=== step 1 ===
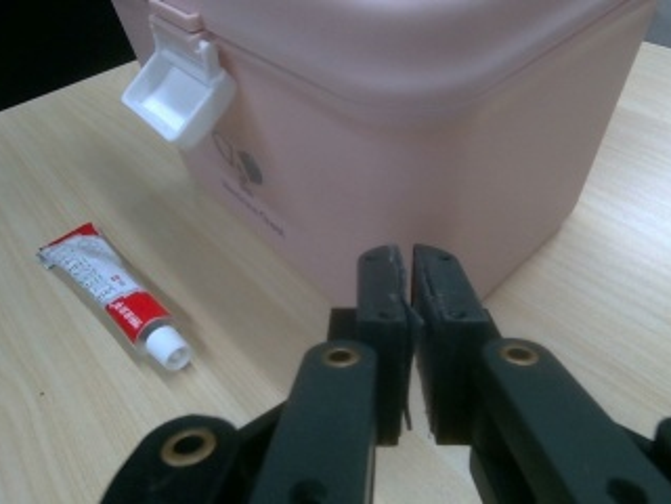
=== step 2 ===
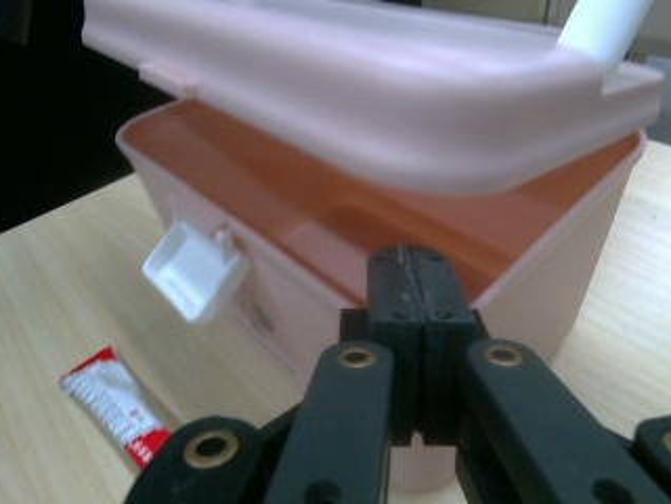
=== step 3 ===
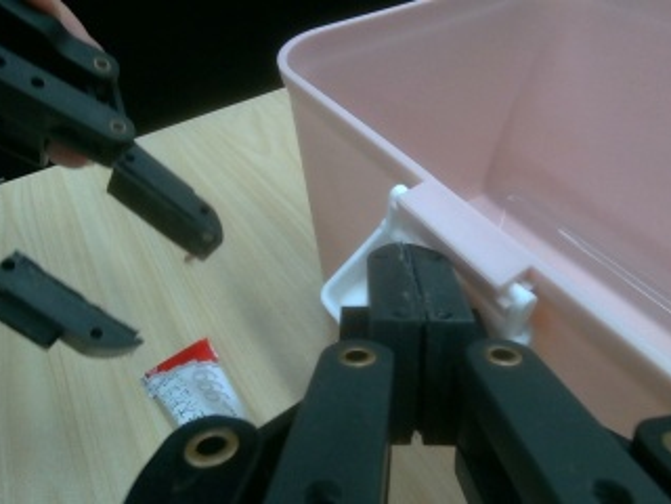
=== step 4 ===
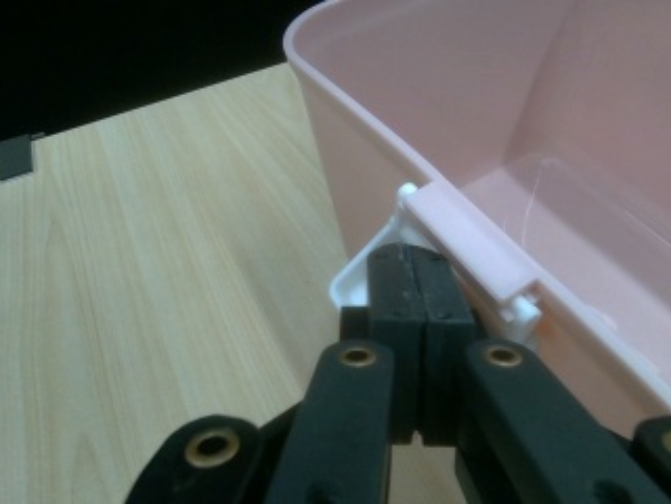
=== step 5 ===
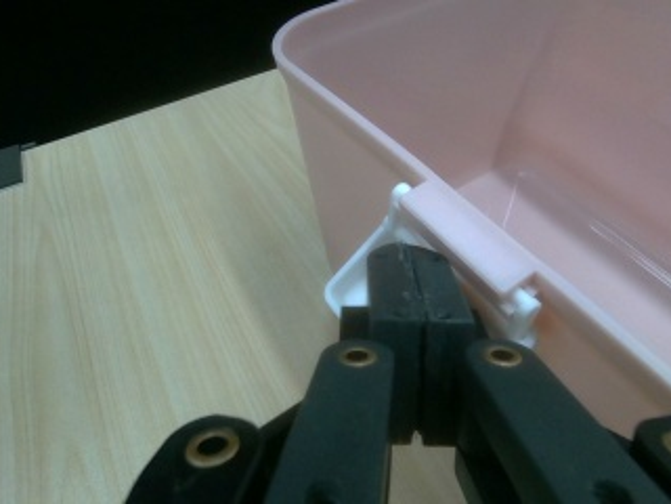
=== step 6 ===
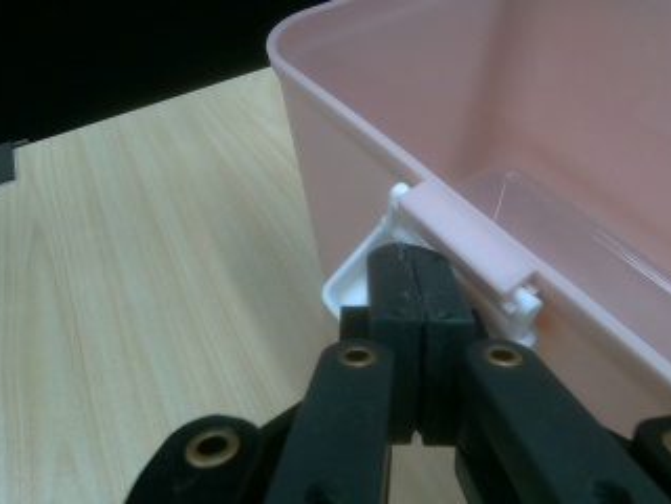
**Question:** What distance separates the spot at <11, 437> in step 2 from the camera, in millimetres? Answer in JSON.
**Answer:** {"value_mm": 260}

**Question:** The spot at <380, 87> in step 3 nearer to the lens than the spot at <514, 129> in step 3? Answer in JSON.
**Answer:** {"value": true}

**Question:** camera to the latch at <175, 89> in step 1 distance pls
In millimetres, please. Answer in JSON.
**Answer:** {"value_mm": 172}

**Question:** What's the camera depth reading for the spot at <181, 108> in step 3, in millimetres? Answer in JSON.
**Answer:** {"value_mm": 416}

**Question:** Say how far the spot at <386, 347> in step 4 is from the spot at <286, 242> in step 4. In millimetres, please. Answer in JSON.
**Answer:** {"value_mm": 193}

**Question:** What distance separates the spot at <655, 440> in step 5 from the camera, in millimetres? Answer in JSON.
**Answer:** {"value_mm": 53}

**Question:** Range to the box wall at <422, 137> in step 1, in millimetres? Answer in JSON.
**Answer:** {"value_mm": 118}

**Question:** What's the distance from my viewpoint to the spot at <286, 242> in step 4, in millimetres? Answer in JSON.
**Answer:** {"value_mm": 258}

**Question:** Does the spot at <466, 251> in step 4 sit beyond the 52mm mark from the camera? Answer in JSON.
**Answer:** {"value": true}

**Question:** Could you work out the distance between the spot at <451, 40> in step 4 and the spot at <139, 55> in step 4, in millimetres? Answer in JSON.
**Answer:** {"value_mm": 287}

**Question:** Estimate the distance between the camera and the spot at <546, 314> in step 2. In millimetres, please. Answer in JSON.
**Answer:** {"value_mm": 187}

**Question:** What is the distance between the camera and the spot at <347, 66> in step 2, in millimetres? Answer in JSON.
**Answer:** {"value_mm": 94}

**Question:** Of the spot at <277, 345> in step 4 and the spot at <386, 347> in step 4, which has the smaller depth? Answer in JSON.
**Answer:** {"value": "spot at <386, 347> in step 4"}

